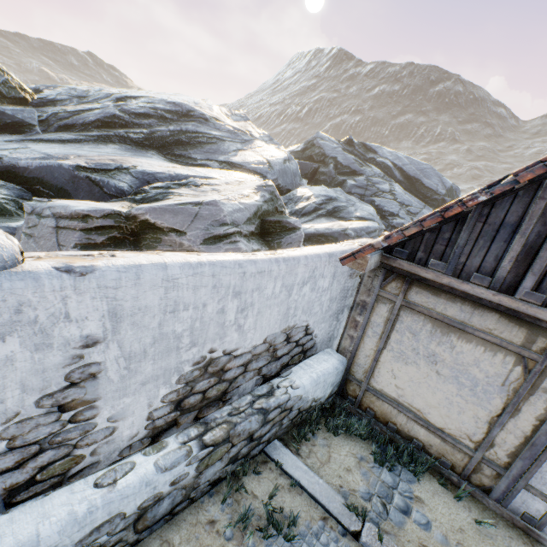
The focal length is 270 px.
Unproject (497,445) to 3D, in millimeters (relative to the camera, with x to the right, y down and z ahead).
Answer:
(3196, 2454, 3896)

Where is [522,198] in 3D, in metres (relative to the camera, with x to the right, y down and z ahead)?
(2.83, -0.85, 3.10)

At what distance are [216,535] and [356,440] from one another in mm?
2584

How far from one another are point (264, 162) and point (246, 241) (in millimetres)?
9702

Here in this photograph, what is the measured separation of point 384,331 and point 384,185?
17.8 m

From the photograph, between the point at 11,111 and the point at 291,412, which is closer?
the point at 291,412

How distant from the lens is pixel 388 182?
790 inches

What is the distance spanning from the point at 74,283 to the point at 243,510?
3.30 meters

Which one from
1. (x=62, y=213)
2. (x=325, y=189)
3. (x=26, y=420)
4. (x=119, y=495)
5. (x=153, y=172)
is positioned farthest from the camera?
(x=325, y=189)

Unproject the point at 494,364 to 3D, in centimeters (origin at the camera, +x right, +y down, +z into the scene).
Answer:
(303, 125, 375)

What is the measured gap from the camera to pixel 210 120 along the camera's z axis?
16453 mm

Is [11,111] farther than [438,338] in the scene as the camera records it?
Yes

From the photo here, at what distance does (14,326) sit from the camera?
1.86 metres

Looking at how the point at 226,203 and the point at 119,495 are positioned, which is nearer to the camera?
the point at 119,495

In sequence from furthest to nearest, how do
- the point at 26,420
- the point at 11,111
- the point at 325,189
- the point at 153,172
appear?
the point at 325,189, the point at 11,111, the point at 153,172, the point at 26,420

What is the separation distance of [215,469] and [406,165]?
2434cm

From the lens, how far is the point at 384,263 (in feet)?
14.3

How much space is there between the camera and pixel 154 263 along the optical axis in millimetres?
2428

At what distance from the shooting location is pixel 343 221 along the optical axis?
1397 cm

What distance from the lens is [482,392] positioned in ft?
12.8

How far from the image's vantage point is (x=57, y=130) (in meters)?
12.5

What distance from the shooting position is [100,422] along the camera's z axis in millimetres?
2625

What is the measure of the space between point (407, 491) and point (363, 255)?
3.58 meters
